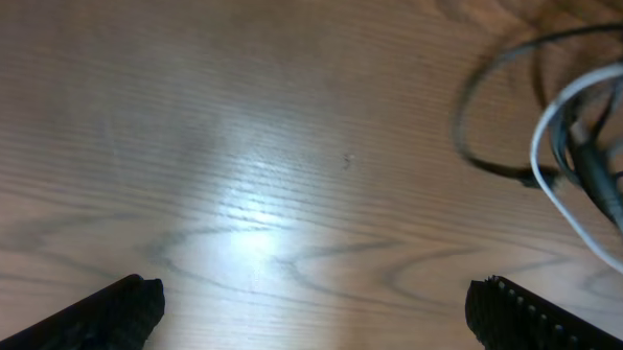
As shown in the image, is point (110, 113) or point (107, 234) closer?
point (110, 113)

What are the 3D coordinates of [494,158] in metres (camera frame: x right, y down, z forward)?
(0.151, -0.014, 0.276)

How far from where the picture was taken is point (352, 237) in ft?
0.965

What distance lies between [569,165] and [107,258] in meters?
0.396

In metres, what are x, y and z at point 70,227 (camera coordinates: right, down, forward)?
(-0.181, 0.039, 0.256)

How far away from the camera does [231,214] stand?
0.881 feet

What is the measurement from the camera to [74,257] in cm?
26.8

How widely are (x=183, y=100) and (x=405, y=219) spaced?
19.9 centimetres

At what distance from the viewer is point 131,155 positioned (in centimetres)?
23.7

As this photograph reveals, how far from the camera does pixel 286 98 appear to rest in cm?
23.3

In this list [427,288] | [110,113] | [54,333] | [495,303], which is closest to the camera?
[54,333]

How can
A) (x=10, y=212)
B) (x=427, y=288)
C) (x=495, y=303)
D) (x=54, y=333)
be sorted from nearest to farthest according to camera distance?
(x=54, y=333), (x=495, y=303), (x=10, y=212), (x=427, y=288)

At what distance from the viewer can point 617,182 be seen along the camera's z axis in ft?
0.989

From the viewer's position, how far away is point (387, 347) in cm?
37.1

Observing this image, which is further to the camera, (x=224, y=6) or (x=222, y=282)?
(x=222, y=282)

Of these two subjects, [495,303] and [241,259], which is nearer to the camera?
[495,303]

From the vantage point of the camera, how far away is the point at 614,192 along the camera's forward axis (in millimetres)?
298

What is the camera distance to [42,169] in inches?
9.19

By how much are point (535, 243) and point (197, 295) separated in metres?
0.325

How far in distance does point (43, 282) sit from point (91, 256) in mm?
48

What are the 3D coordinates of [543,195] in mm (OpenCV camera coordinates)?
(209, 19, 300)

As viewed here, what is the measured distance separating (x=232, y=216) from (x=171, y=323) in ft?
0.433

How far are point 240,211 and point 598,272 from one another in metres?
0.385
